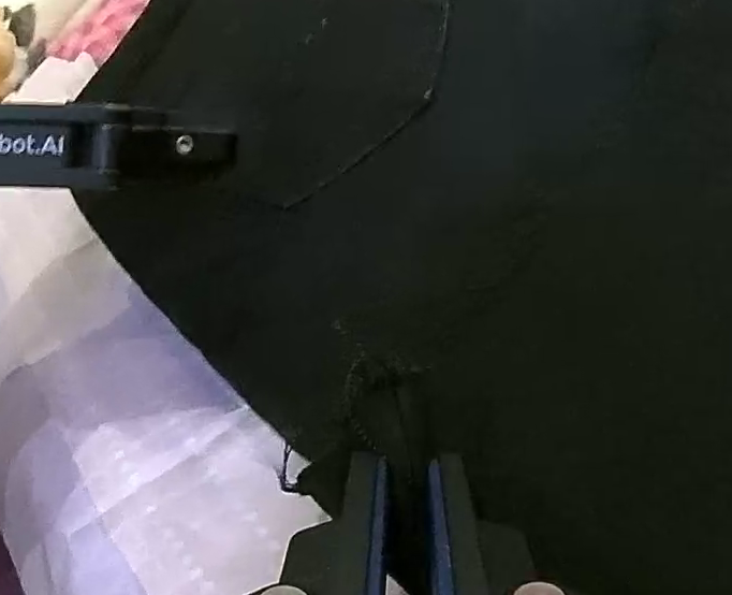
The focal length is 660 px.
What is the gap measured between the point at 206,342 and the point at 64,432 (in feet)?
0.224

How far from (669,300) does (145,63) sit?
28.5cm

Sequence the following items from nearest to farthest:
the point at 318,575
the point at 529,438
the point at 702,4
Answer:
the point at 318,575
the point at 529,438
the point at 702,4

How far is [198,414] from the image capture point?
0.661ft

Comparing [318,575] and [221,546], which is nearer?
[318,575]

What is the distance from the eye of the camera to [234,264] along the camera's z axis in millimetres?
227

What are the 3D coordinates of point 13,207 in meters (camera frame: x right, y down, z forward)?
(-0.224, -0.057, 0.376)

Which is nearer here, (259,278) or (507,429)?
(507,429)

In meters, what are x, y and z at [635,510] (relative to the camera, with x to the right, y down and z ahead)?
(0.056, 0.044, 0.124)

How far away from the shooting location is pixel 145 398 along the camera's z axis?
215 millimetres

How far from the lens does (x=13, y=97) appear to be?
560 mm

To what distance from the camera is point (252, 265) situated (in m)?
0.222

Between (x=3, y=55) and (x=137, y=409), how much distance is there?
54.3cm

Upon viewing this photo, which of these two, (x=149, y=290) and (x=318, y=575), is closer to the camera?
(x=318, y=575)

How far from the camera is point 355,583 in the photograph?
0.086 m

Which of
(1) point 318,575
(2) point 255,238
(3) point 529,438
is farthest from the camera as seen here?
(2) point 255,238

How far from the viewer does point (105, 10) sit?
1.750 feet

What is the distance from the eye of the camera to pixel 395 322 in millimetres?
182

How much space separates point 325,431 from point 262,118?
13.8 centimetres

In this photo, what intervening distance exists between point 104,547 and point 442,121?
17.2 centimetres

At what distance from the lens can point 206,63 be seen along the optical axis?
29.0cm

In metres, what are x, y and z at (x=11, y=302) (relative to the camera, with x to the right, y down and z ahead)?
(-0.180, 0.002, 0.302)

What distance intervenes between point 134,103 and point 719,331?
0.929 ft
